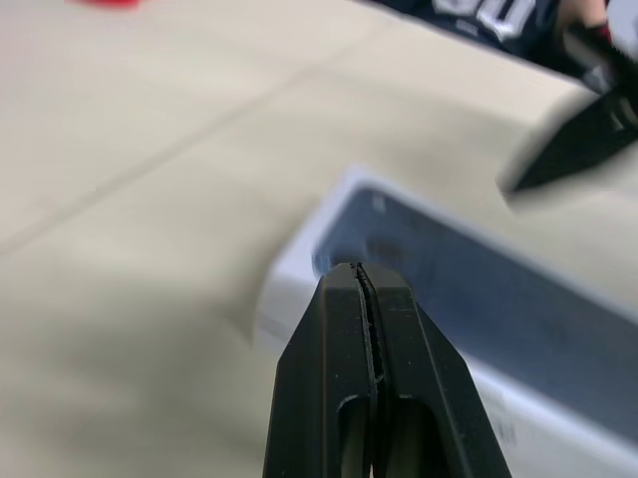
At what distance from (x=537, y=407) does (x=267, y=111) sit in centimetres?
27.3

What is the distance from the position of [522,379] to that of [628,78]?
0.13m

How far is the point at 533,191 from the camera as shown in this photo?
0.17 meters

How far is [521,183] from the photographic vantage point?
0.17 metres

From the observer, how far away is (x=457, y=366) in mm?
63

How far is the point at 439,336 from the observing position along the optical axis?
6.8cm

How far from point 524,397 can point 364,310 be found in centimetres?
8.3

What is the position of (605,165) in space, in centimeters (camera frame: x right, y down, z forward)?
(11.7, -3.1, 15.8)

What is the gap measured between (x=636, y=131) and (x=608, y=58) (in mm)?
40

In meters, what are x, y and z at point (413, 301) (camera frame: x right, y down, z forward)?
(0.017, 0.011, 0.073)

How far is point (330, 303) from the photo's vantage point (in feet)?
0.23

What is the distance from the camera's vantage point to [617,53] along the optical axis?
0.562 ft

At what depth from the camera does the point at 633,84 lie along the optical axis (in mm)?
160

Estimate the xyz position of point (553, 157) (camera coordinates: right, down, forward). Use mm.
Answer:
(99, -35, 165)

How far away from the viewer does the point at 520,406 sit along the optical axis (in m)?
0.12

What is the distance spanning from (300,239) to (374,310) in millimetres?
79

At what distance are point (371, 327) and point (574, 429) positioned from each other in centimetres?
9.7

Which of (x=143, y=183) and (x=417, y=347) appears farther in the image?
(x=143, y=183)

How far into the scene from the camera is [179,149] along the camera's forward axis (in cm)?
25.7
